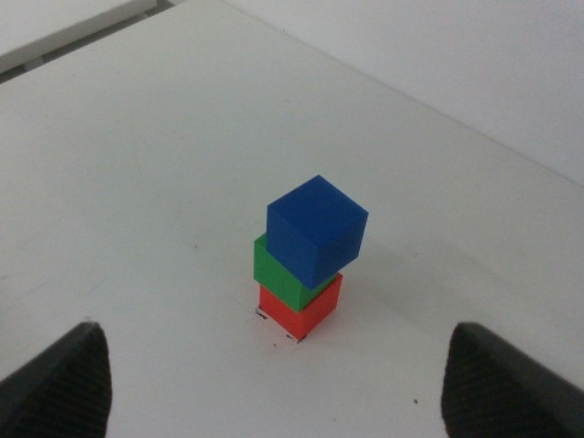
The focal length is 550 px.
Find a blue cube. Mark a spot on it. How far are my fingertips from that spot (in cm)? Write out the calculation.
Where the fingertips would meet: pixel (274, 370), depth ≈ 11.9 cm
Blue cube: pixel (316, 220), depth ≈ 37.8 cm
Ahead = object depth − fingertip depth = 37.8 − 11.9 = 25.9 cm
Right of the fingertips ≈ 4.6 cm
Down from the fingertips ≈ -3.3 cm
Distance = √(ahead² + right² + down²) = √(25.9² + 4.6² + (-3.3)²) = 26.5 cm
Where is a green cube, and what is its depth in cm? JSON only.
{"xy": [274, 275], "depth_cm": 43.4}
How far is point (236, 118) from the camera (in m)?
0.68
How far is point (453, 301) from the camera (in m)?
0.51
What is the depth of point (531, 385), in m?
0.09
